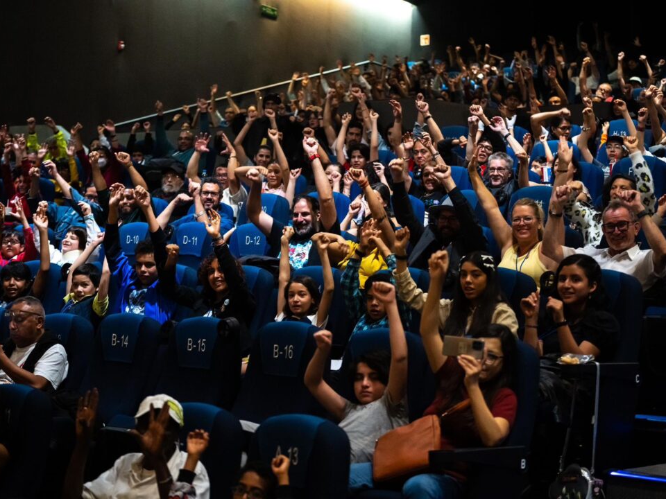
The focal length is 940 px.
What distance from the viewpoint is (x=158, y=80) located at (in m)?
11.3

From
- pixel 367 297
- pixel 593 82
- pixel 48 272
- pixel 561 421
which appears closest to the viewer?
pixel 561 421

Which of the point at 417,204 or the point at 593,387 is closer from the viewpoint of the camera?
the point at 593,387

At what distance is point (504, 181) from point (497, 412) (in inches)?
114

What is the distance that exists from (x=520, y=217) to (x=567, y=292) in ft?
2.49

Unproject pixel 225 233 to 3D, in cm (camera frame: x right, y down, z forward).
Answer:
(-66, -10, 573)

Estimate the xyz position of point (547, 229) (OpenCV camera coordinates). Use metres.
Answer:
(0.93, -0.09, 4.06)

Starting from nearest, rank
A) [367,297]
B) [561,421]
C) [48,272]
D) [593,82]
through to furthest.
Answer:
[561,421] < [367,297] < [48,272] < [593,82]

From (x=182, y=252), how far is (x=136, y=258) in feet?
2.51

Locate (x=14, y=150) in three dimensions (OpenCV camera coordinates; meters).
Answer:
(-2.70, -0.84, 7.99)

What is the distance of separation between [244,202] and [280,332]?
309 centimetres

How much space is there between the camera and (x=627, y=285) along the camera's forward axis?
351 centimetres

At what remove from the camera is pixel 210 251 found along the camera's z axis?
565 centimetres

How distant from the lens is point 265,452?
3.03 metres

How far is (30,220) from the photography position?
713 centimetres

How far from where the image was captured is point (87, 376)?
4058 mm

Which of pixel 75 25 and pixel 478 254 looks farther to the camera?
pixel 75 25

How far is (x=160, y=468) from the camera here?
290cm

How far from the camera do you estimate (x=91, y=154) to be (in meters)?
7.05

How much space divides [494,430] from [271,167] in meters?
4.19

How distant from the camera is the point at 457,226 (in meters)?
4.42

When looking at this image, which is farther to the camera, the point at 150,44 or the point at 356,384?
the point at 150,44

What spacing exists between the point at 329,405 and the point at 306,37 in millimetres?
10457
